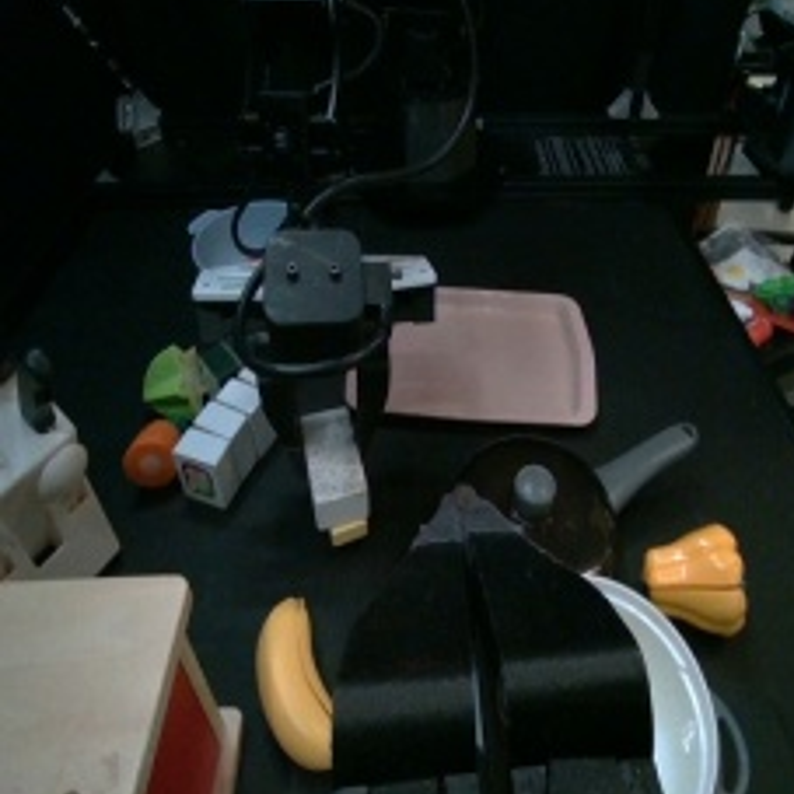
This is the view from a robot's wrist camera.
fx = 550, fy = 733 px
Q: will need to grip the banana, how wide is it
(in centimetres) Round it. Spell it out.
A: Three centimetres
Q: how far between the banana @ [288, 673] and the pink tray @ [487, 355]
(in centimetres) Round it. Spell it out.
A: Twenty-eight centimetres
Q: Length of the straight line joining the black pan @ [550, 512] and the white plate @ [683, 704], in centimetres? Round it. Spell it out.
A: Eleven centimetres
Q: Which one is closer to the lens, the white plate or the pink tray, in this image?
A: The white plate
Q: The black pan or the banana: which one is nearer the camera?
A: The banana
